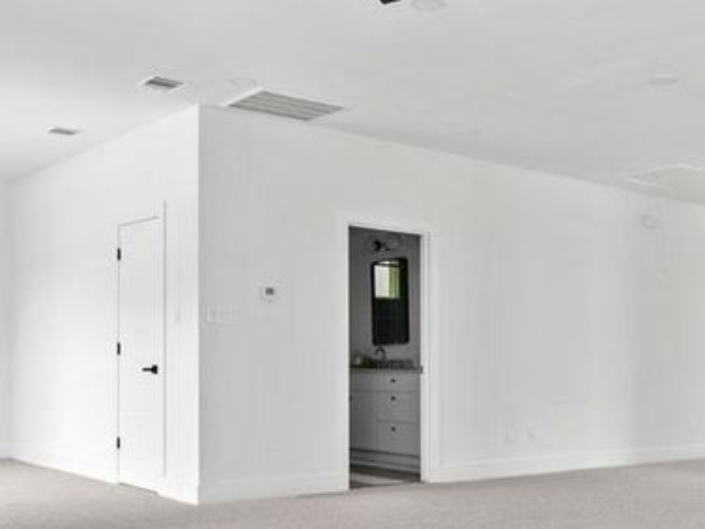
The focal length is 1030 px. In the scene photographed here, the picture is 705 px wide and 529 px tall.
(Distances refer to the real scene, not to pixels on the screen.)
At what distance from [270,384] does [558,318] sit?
120 inches

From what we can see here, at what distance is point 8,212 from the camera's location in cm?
1008

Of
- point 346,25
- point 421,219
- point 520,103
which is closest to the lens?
point 346,25

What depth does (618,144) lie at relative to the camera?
7900mm

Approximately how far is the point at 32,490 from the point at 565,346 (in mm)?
4552

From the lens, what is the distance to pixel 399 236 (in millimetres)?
10078

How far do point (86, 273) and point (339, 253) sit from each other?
2269mm

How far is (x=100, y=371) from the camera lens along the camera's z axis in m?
8.27

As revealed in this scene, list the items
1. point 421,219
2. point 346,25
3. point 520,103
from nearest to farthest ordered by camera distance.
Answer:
1. point 346,25
2. point 520,103
3. point 421,219

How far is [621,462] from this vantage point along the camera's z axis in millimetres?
9419

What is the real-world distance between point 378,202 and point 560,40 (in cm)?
272

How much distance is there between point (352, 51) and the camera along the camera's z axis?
18.9ft

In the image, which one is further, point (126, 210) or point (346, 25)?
point (126, 210)

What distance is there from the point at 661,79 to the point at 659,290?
4.24 metres

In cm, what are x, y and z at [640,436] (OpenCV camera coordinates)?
(276, 165, 966)

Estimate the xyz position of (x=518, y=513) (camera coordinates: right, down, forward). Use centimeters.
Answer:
(105, 157, 638)

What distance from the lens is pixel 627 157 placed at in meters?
8.35

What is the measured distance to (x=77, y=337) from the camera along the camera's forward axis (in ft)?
28.5

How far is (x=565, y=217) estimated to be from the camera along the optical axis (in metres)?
9.20

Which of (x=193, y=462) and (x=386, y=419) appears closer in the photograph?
(x=193, y=462)

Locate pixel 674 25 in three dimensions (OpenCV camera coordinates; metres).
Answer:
(1.63, -1.21, 5.19)

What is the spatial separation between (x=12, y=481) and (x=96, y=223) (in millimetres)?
2102

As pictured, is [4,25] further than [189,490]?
No
